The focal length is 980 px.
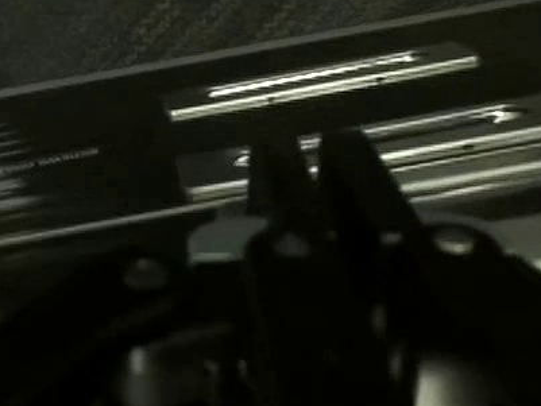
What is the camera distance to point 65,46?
900 mm

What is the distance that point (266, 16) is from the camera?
92.1 centimetres

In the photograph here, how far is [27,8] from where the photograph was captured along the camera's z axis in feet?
2.893

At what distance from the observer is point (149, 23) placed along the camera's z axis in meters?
0.905

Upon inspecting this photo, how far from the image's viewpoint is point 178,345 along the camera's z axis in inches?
4.61

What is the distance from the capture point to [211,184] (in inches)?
18.12
